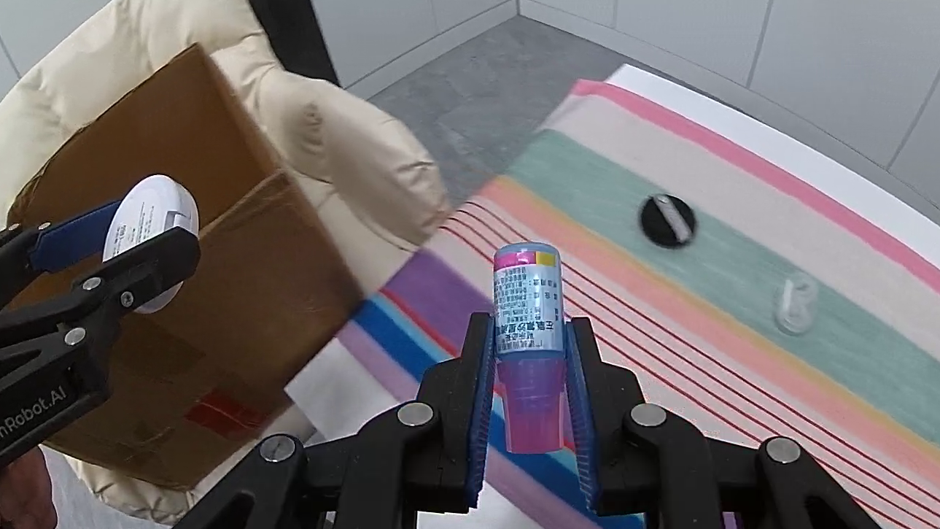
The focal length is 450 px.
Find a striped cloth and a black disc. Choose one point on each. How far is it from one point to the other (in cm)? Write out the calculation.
Striped cloth: at (813, 279), depth ≈ 35.2 cm
Black disc: at (667, 220), depth ≈ 38.6 cm
Gap in the image plane ≈ 15.1 cm
Depth gap = 38.6 - 35.2 = 3.4 cm
Distance = √(gap in the image plane² + depth gap²) = √(15.1² + 3.4²) = 15.5 cm
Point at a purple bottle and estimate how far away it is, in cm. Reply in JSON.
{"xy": [529, 337], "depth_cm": 11.1}
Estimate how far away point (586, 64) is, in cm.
136.2
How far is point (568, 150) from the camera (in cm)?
46.5
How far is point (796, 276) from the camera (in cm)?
34.4
